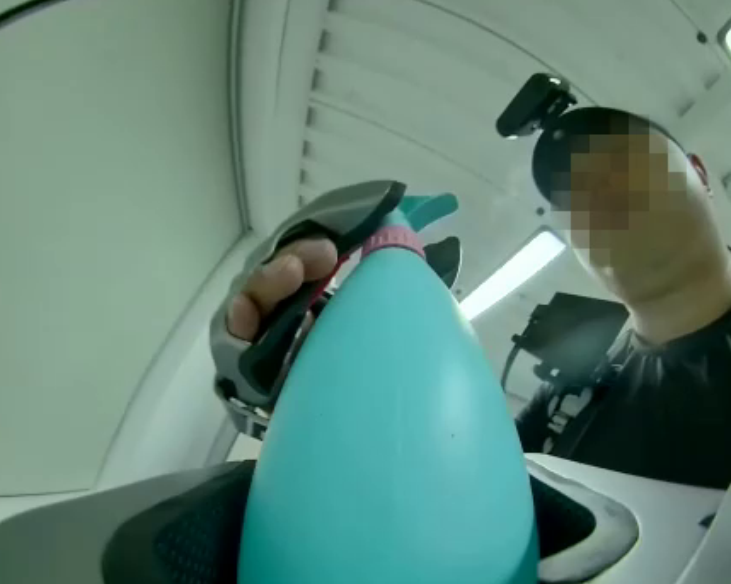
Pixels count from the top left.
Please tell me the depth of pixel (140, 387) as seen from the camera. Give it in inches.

~53.3 in.

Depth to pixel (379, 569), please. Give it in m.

~0.054 m.

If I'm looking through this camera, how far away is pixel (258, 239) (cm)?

~231.8 cm.

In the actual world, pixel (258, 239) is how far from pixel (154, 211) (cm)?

~115.4 cm.

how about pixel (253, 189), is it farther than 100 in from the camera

No.

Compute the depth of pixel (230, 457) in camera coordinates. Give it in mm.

~1729 mm.

